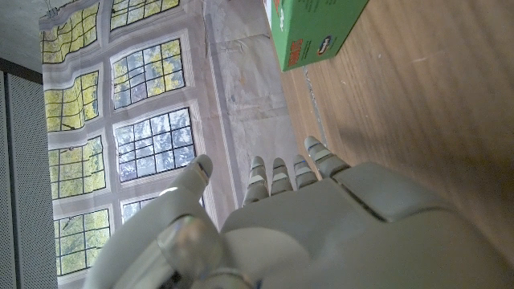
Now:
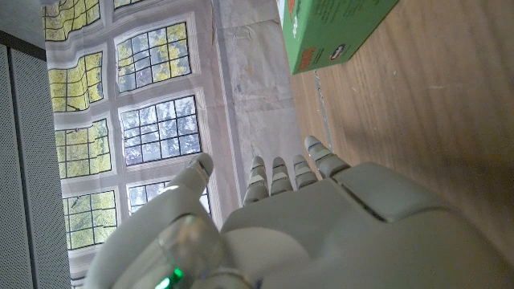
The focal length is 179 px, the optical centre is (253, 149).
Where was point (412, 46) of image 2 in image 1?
[393, 26]
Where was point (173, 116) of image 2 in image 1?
[167, 128]
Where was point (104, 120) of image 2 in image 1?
[99, 137]
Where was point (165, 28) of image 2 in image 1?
[160, 45]
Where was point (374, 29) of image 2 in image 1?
[357, 18]
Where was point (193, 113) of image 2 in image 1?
[187, 125]
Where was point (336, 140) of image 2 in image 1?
[331, 141]
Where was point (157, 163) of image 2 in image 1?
[151, 177]
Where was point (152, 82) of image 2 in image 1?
[147, 97]
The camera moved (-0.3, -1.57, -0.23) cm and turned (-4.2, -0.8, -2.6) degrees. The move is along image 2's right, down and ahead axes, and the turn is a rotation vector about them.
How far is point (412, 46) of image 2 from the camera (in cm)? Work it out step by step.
Match in image 1: (393, 26)
Lens distortion: small, but non-square pixels can throw off triangulation
Depth by eye ≈ 9.6 cm
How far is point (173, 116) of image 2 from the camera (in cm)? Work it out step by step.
Match in image 1: (167, 128)
Lens distortion: small
Without the rotation = (167, 128) rotated by (4.2, 0.8, 2.6) degrees = (170, 111)
Disparity in y = 111 − 116 = -5 px, too small to triangulate
Depth by eye ≈ 58.3 cm
